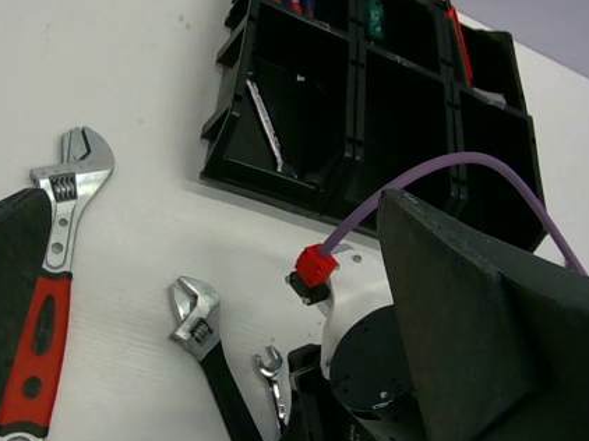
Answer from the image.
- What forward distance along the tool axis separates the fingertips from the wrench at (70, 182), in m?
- 0.164 meters
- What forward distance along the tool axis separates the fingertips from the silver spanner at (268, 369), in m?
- 0.053 meters
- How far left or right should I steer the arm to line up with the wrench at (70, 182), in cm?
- 12.3 centimeters left
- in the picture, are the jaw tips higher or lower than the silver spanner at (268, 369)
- higher
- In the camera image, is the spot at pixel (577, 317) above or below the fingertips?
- below
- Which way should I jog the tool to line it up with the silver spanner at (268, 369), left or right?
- right
